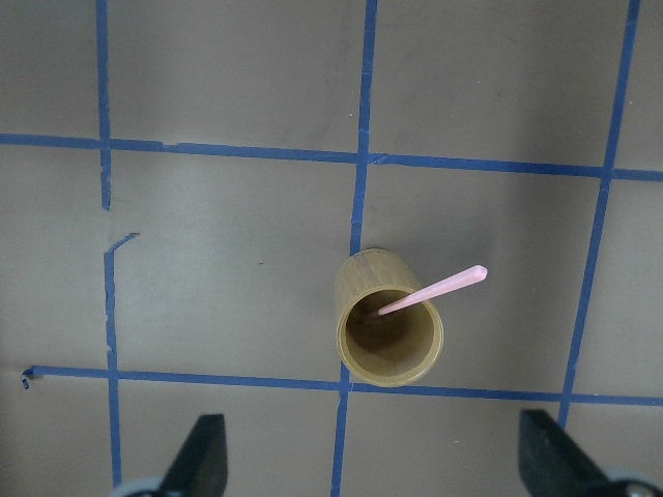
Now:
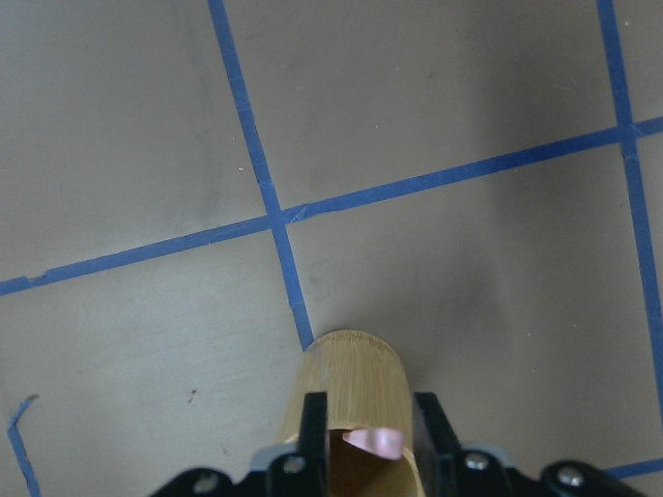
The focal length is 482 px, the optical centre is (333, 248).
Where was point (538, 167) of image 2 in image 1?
[546, 177]
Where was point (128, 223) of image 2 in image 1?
[255, 127]
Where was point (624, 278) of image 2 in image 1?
[574, 267]
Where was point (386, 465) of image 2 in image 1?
[395, 340]
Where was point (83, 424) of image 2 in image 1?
[167, 265]
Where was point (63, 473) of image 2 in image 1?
[137, 298]
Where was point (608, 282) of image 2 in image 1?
[564, 267]
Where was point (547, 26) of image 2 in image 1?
[582, 87]
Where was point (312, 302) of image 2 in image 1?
[367, 224]
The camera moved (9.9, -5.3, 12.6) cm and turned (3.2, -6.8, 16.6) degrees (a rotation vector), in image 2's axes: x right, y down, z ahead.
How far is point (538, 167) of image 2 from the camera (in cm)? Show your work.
In image 1: (546, 177)
Lens distortion: small
With the camera's turn undone = (546, 177) rotated by (-3.2, 6.8, -16.6) degrees = (587, 132)
Shift in x = 587 − 538 = 49 px
Pixels from centre = 587 − 333 = 254 px
Depth = (focal length × move right − pixels from centre × move ahead) ÷ shift = (482 × 9.9 − 254 × 12.6) ÷ 49 = (4771.8 − 3200.4) ÷ 49 = 1571.4 ÷ 49 = 32.1 cm
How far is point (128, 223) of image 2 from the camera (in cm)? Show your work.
In image 1: (255, 127)
Lens distortion: small
With the camera's turn undone = (255, 127) rotated by (-3.2, 6.8, -16.6) degrees = (286, 175)
Shift in x = 286 − 128 = 158 px
Pixels from centre = 286 − 333 = -47 px
Depth = (focal length × move right − pixels from centre × move ahead) ÷ shift = (482 × 9.9 − (-47) × 12.6) ÷ 158 = (4771.8 − (-592.2)) ÷ 158 = 5364 ÷ 158 = 33.9 cm
